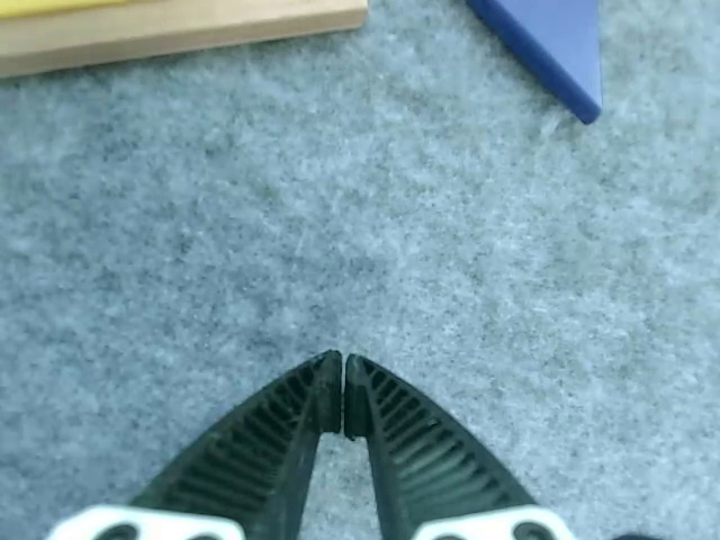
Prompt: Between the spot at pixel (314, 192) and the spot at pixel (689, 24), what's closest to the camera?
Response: the spot at pixel (314, 192)

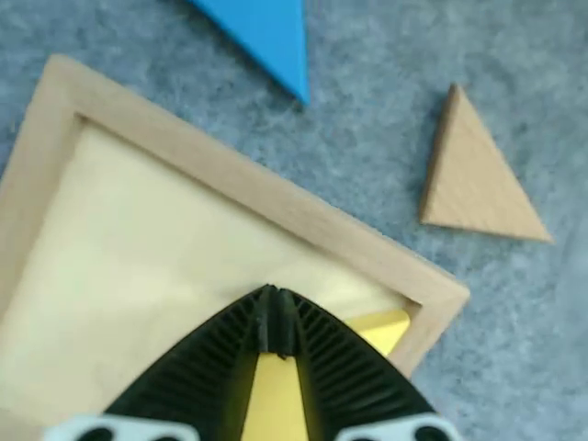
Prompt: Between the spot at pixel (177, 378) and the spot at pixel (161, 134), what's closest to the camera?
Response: the spot at pixel (177, 378)

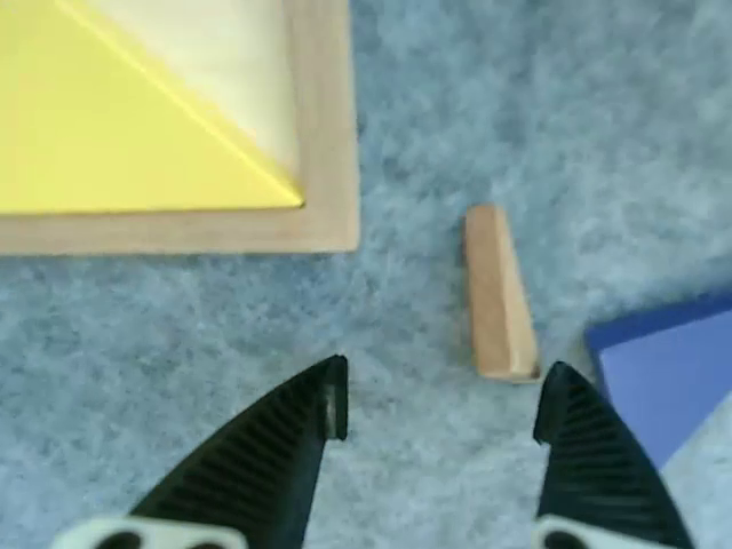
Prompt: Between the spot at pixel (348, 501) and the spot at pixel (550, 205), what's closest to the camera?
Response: the spot at pixel (550, 205)

